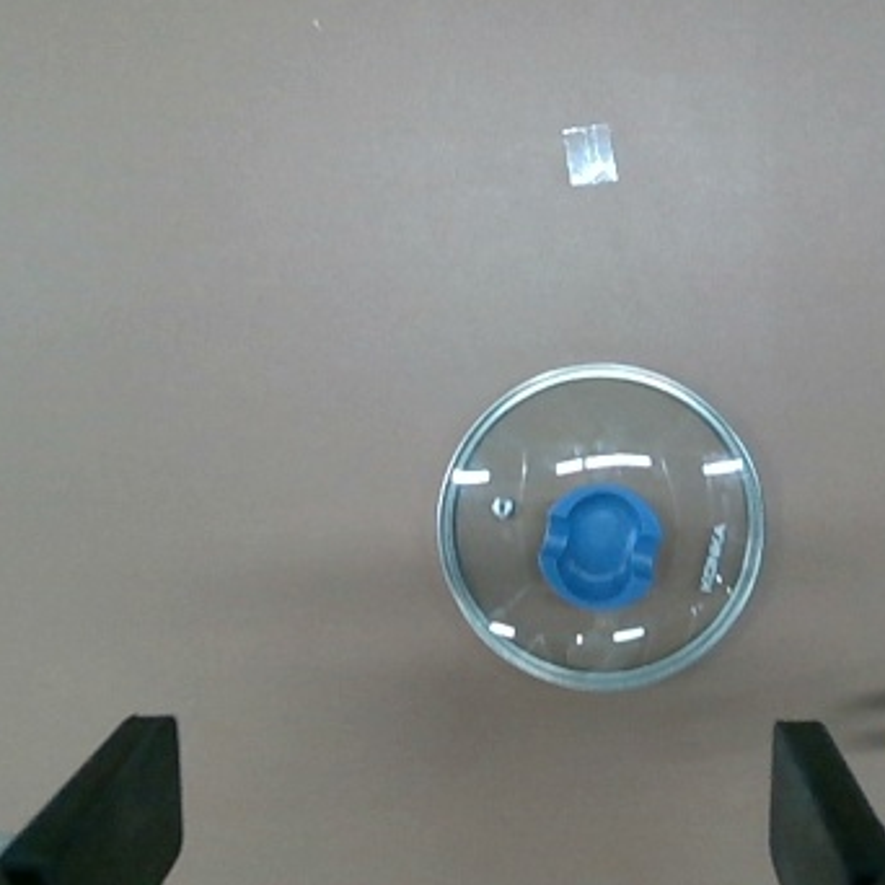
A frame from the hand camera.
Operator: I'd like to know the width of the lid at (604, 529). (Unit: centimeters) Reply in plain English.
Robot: Somewhere near 17 centimetres.
